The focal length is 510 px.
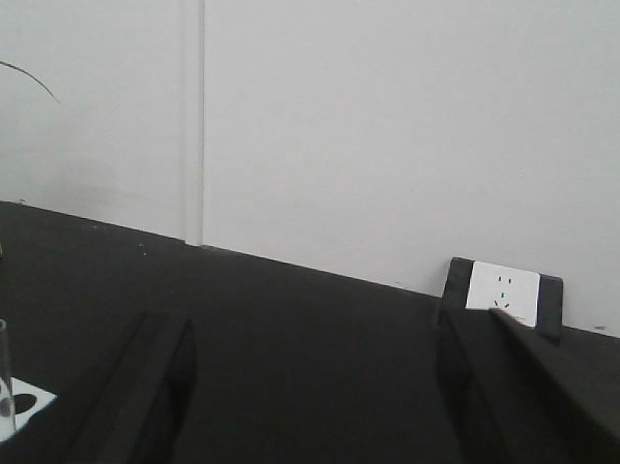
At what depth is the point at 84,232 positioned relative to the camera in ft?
3.039

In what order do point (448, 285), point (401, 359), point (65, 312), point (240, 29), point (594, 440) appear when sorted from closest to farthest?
point (594, 440) → point (401, 359) → point (65, 312) → point (448, 285) → point (240, 29)

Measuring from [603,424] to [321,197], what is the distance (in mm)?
737

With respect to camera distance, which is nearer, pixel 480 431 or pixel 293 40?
pixel 480 431

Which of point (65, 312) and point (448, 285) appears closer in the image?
point (65, 312)

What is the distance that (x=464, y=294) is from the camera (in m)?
0.692

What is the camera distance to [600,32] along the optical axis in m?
0.604

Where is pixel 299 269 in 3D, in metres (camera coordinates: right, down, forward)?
(-0.017, 0.060, 0.834)

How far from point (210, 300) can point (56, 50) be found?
0.556 m

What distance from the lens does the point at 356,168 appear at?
0.766 metres

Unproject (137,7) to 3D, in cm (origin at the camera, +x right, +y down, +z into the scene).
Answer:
(-28.1, -36.6, 82.6)

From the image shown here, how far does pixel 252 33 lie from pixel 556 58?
1.403 ft

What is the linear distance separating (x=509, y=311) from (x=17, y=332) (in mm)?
604

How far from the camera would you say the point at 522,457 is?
73 millimetres

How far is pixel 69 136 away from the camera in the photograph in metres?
0.952

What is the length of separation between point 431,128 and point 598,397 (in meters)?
0.666

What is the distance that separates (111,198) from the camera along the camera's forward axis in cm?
95.9

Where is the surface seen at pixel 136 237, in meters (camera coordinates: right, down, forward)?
(-0.310, 0.009, 0.921)

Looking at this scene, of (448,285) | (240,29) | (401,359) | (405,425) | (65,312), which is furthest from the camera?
(240,29)

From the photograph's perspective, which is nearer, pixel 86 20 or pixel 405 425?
pixel 405 425

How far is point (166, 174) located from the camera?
0.897 m

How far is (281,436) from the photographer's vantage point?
0.478 metres

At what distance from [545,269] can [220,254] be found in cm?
50.3
